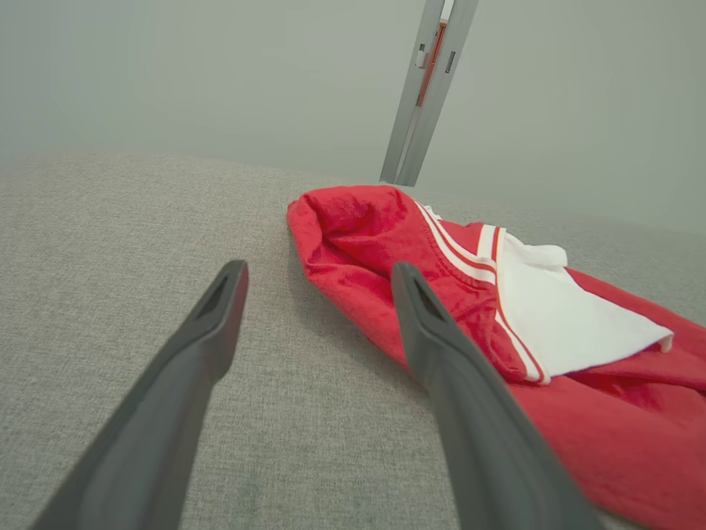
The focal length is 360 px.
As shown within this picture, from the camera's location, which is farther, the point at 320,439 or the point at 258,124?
the point at 258,124

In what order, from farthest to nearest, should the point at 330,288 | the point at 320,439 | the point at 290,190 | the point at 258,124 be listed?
1. the point at 258,124
2. the point at 290,190
3. the point at 330,288
4. the point at 320,439

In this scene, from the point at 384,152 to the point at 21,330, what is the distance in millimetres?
668

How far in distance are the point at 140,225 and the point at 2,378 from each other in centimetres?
14.3

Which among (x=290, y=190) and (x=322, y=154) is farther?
(x=322, y=154)

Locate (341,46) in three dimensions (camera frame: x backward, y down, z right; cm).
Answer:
(-61.3, -38.2, -1.9)

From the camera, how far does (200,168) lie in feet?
1.26

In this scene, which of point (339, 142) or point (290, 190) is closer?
point (290, 190)

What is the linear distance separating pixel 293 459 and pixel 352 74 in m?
0.65

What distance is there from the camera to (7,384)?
6.23 inches

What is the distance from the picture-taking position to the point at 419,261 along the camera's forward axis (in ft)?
0.72

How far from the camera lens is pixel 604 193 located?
0.83 m

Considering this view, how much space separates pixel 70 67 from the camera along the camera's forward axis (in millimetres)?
574

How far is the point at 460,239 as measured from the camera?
0.28 meters

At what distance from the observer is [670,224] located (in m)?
0.90

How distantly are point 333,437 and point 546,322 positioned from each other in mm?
150

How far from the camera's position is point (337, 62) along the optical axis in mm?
628

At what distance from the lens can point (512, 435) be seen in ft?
0.21

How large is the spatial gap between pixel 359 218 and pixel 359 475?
14.0 centimetres

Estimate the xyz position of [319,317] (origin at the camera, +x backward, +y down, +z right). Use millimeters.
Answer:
(-234, 34, -22)

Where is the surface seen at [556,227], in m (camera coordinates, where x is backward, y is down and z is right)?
(-0.434, -0.044, 0.228)

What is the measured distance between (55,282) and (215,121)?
0.54m

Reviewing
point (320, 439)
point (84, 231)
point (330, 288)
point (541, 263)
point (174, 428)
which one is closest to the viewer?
point (174, 428)
